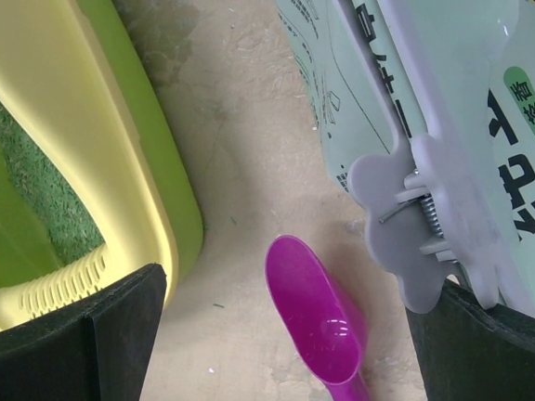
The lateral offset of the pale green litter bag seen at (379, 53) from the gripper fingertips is 26 mm right.
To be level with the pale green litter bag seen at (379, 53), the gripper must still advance 19 mm.
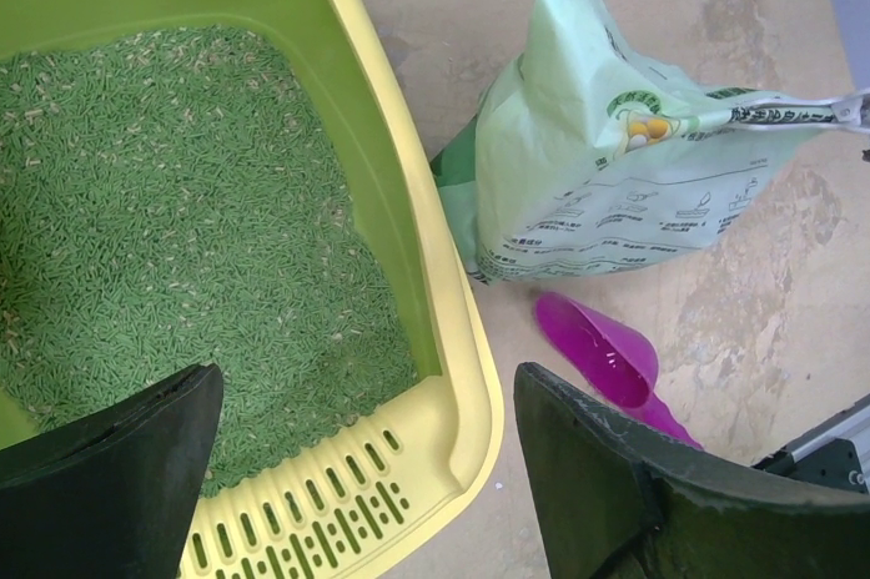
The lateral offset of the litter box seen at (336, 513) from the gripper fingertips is 22 mm left.
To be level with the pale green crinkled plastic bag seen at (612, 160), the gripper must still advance 109 mm.
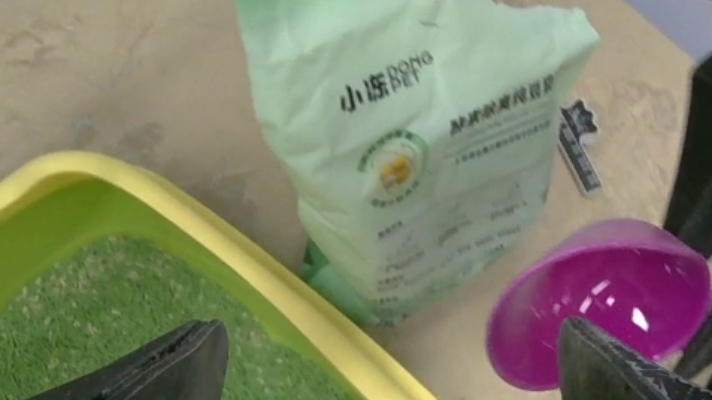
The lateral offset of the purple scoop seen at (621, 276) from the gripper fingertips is 80 mm right.
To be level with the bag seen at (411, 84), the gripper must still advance 219 mm.
